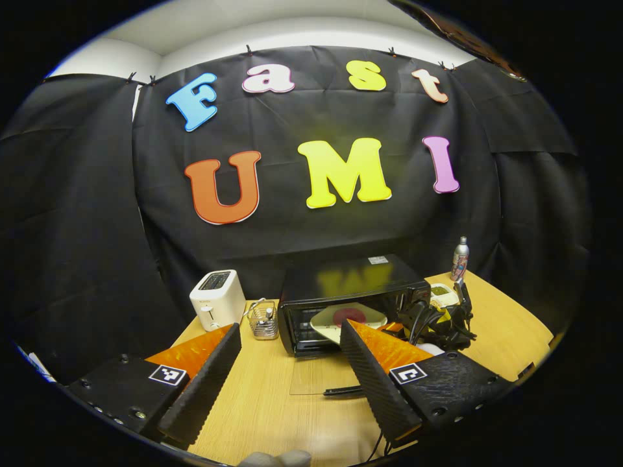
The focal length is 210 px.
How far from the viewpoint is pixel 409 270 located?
0.428 metres

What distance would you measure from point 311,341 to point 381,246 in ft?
1.563

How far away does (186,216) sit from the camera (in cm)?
65.5

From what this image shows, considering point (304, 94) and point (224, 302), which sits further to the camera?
point (304, 94)

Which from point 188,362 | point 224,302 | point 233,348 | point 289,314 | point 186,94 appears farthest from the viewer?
point 186,94

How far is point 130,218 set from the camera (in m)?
0.526

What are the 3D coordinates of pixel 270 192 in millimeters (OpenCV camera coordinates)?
(-138, -160, 692)

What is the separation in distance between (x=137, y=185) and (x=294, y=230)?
0.668 meters

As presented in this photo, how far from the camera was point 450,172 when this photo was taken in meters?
0.719

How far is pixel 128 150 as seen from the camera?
1.642 feet

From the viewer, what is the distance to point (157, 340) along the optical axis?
54.0 centimetres

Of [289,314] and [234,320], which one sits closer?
[289,314]

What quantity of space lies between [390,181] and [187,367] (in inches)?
32.04

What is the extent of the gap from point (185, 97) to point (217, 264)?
826 mm

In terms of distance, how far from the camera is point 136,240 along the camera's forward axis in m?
0.543

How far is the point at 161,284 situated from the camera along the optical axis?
0.626 meters

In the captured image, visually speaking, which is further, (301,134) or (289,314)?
(301,134)

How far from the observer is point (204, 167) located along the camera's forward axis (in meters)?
0.645

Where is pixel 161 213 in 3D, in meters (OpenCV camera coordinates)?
(-0.557, -0.089, 0.624)

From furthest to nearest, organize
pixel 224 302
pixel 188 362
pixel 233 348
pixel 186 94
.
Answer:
pixel 186 94 > pixel 224 302 > pixel 233 348 > pixel 188 362

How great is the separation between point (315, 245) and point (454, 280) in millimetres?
547

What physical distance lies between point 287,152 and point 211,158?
28.3cm

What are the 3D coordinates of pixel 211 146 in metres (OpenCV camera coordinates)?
(-0.362, -0.370, 0.641)
